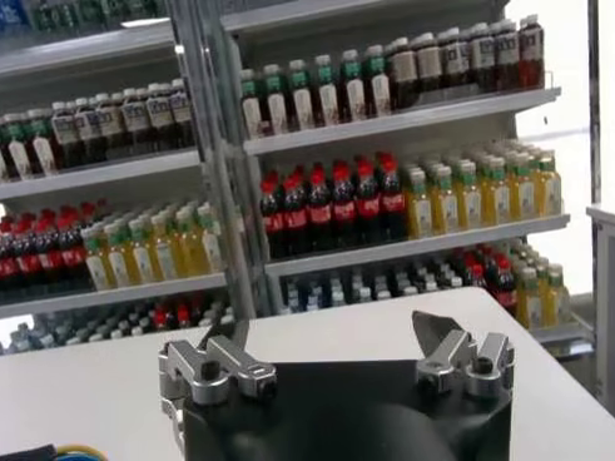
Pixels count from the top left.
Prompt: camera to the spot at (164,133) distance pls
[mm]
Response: around 1229 mm

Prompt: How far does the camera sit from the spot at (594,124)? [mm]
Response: around 1018 mm

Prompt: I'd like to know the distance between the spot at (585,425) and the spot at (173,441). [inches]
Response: around 15.6 in

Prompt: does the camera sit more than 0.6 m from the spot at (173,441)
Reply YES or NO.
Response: NO

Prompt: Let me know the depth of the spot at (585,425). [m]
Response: around 0.348 m

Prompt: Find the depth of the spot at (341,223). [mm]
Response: around 1206 mm

